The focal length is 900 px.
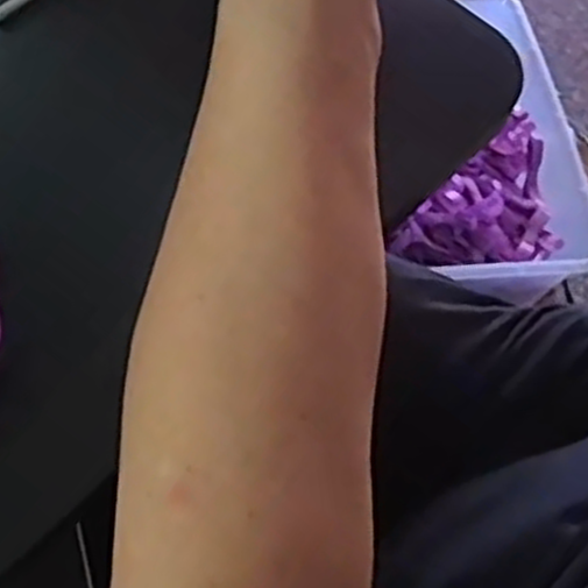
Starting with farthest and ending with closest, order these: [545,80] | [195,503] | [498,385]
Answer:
[545,80], [498,385], [195,503]

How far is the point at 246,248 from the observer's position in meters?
0.25

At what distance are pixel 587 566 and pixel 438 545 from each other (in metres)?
0.08

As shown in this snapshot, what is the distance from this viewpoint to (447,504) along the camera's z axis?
46.7cm

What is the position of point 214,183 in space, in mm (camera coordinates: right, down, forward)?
(-24, -33, 268)

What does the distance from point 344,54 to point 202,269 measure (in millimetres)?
92

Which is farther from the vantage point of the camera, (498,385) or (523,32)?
(523,32)

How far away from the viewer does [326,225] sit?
27.2cm

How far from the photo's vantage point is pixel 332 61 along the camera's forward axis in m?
0.29

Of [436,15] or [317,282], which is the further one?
[436,15]

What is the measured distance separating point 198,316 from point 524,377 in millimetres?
298

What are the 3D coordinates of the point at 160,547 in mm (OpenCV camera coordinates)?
(-33, 61, 228)

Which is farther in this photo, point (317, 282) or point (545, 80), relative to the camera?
point (545, 80)

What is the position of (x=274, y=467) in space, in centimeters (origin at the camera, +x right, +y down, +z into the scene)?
(-0.5, 4.3, 23.6)

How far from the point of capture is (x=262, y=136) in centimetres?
26.8

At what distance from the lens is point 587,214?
2.525 feet

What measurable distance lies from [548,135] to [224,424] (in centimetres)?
64.8

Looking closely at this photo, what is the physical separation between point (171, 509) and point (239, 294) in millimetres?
58

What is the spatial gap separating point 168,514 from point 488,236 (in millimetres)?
591

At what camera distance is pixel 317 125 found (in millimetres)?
279

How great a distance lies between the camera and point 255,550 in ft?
0.75

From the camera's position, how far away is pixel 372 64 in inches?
11.93

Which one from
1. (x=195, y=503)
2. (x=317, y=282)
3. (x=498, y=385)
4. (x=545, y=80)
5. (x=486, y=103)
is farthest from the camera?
(x=545, y=80)
